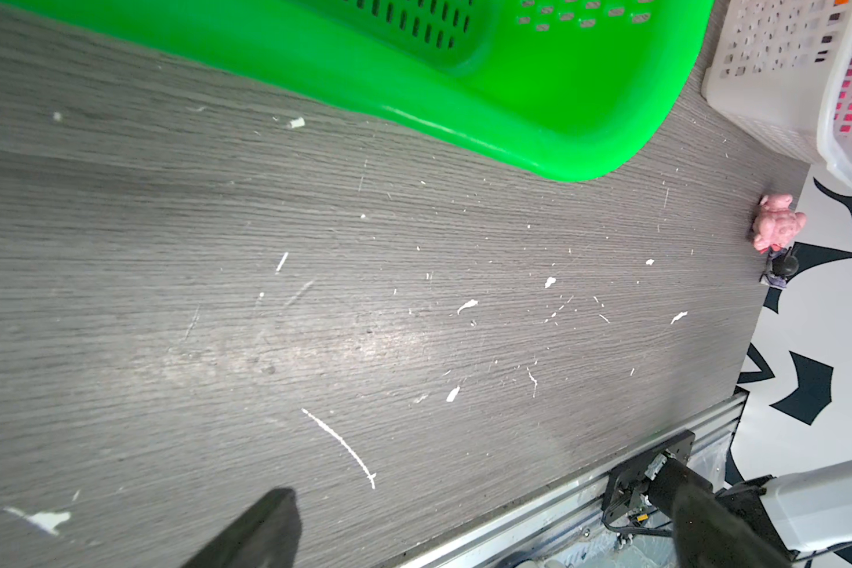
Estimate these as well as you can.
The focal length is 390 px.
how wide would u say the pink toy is around 2.4 inches
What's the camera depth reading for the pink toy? around 18.5 inches
